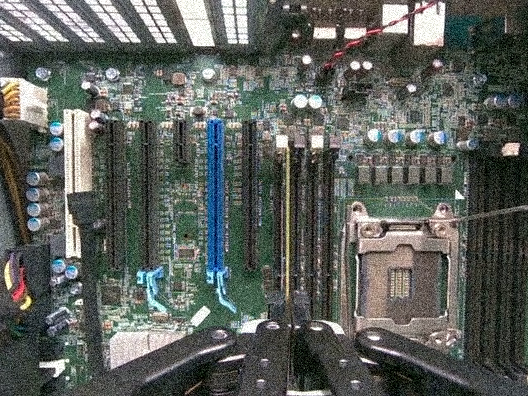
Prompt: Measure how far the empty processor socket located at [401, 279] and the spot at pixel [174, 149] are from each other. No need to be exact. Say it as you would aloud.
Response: one hundred sixty-four millimetres

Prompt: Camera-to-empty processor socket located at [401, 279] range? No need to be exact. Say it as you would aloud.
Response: two hundred seven millimetres

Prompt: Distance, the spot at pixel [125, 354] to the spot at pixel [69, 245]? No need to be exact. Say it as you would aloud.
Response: seventy-four millimetres

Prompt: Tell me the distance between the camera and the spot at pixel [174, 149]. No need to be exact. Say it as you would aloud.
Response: one hundred ninety-five millimetres

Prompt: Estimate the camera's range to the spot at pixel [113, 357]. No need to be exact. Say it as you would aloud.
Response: one hundred ninety-six millimetres

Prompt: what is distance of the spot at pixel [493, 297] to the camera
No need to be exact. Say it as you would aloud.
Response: two hundred nine millimetres

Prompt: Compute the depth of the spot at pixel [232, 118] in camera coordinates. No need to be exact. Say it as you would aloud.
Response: two hundred three millimetres

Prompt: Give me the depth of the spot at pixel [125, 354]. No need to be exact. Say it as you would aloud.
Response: one hundred ninety-six millimetres

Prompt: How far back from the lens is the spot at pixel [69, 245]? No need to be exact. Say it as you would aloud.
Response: one hundred eighty-eight millimetres

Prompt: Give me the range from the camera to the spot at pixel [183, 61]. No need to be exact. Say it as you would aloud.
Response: two hundred one millimetres

